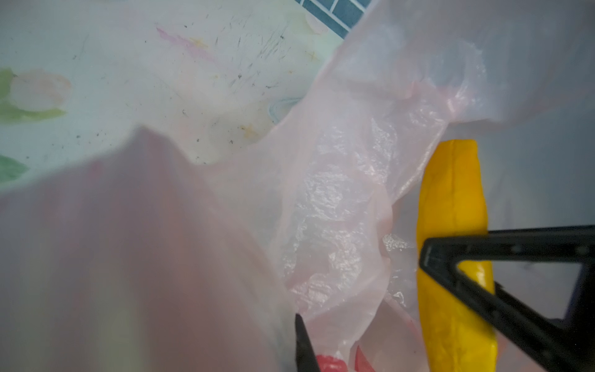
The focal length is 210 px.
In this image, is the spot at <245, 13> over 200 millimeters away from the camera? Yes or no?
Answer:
Yes.
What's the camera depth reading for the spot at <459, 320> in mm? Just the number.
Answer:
90
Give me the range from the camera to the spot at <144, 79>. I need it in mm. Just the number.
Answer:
234
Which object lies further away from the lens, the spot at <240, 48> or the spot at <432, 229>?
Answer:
spot at <240, 48>
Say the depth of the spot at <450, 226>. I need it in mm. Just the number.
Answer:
103
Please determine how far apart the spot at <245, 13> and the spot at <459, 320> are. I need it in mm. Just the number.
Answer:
444
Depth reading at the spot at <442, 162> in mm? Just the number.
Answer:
114
